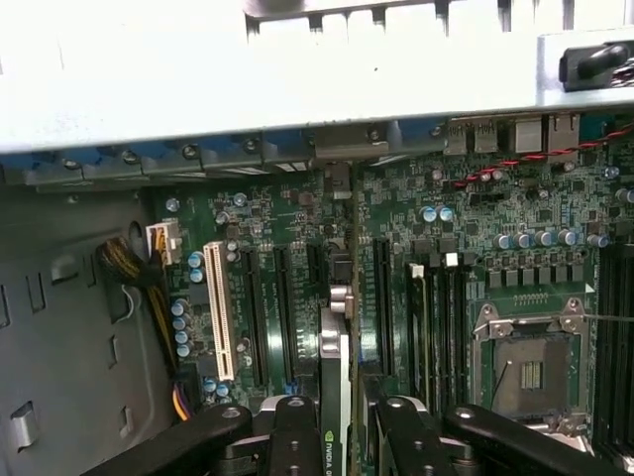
Judging by eye, the motherboard at [476, 199] is 234 mm from the camera.
Seen from the camera, point [516, 309] lies at a depth of 249 mm.
Relative to the camera, point [111, 234] sits at a depth of 197 mm.
